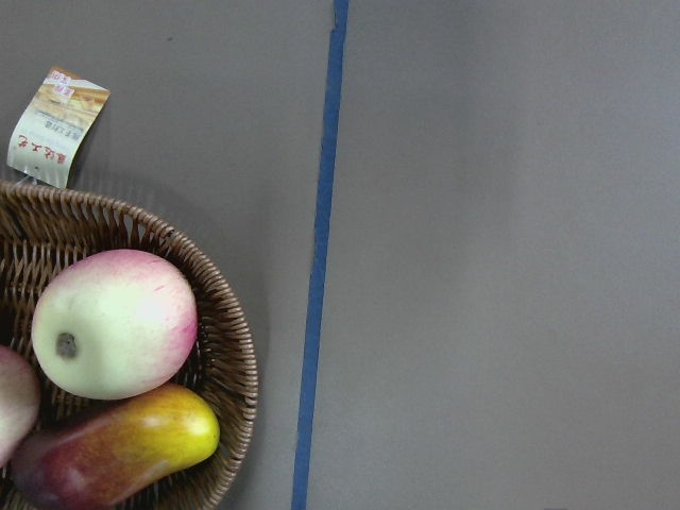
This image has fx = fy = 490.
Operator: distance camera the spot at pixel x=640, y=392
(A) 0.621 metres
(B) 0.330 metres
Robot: (B) 0.330 metres
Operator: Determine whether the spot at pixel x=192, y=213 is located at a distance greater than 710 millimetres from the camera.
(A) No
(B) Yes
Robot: (A) No
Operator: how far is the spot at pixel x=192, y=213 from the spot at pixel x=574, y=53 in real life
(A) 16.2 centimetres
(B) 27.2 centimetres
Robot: (B) 27.2 centimetres
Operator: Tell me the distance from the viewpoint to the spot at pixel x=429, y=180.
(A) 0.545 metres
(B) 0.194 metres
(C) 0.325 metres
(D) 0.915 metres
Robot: (C) 0.325 metres
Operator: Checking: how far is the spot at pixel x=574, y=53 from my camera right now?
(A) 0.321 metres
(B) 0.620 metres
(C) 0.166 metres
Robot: (A) 0.321 metres
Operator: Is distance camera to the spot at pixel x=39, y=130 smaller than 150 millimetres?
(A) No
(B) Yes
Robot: (A) No
